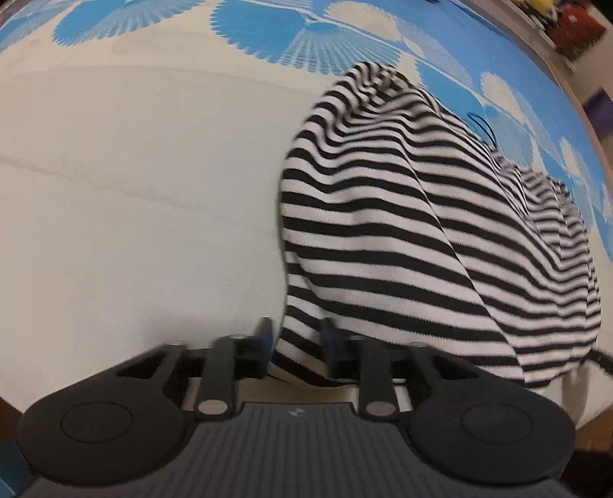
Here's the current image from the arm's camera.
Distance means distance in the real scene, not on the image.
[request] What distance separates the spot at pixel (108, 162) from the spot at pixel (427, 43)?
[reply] The straight-line distance between the spot at pixel (108, 162) and the spot at pixel (427, 43) is 53.6 centimeters.
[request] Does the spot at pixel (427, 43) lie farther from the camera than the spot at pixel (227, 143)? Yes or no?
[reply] yes
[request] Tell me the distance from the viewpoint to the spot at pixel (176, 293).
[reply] The spot at pixel (176, 293) has a depth from the camera of 18.6 centimeters.
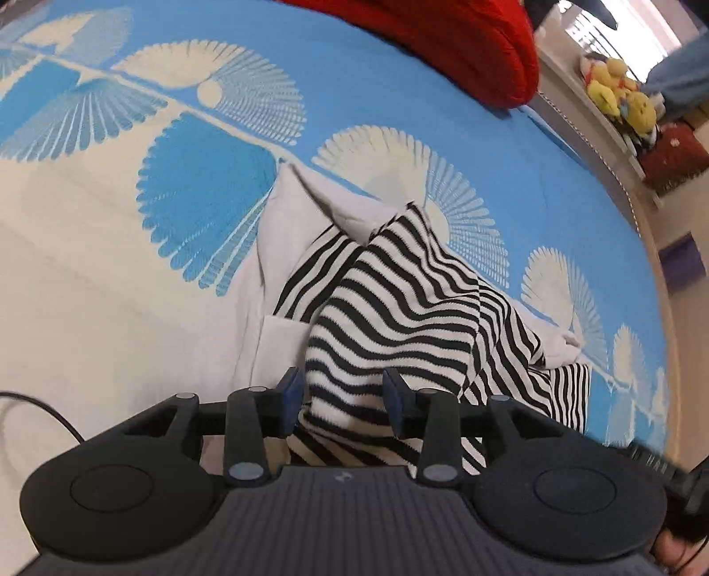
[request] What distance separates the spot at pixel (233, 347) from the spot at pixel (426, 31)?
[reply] The straight-line distance between the spot at pixel (233, 347) and the spot at pixel (426, 31) is 62.2 centimeters.
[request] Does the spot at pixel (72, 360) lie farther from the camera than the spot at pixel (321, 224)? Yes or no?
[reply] no
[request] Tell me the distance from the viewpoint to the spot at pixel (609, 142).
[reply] The spot at pixel (609, 142) has a depth from the camera of 86.2 centimeters.
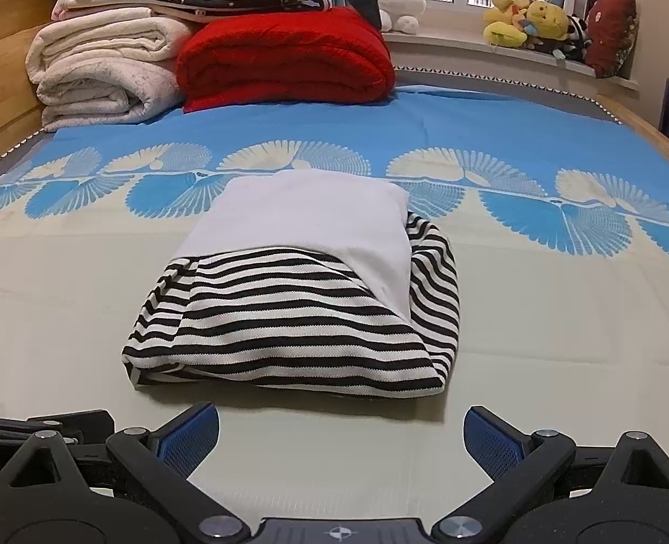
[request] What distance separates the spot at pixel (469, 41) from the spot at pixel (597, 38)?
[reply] The straight-line distance between the spot at pixel (469, 41) and the spot at pixel (597, 38) is 53.5 centimeters.
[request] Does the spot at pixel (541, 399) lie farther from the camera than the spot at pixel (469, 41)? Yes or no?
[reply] no
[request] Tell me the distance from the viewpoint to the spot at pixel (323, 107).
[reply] The spot at pixel (323, 107) has a depth from the camera of 97.8 centimeters.
